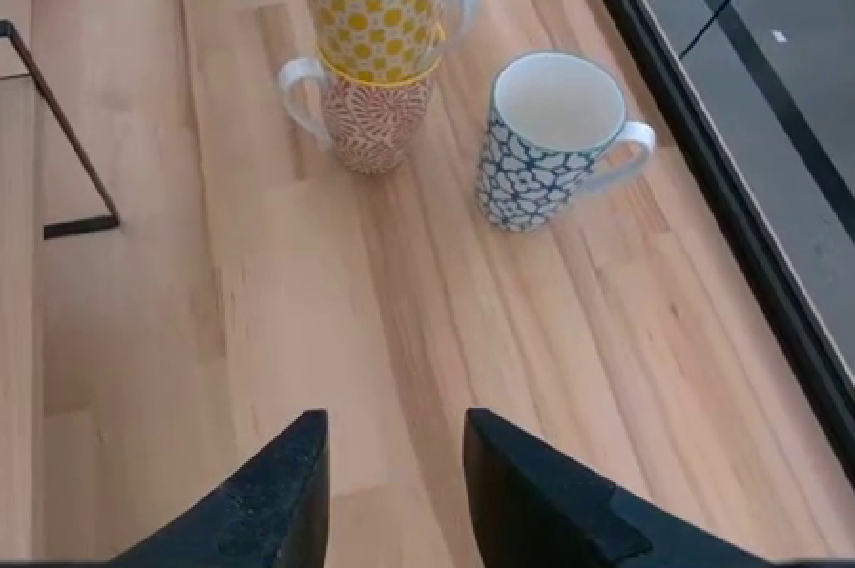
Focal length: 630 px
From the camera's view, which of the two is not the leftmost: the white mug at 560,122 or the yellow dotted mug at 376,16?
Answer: The white mug.
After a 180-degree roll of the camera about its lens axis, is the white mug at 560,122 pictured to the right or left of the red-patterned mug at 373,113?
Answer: Left.
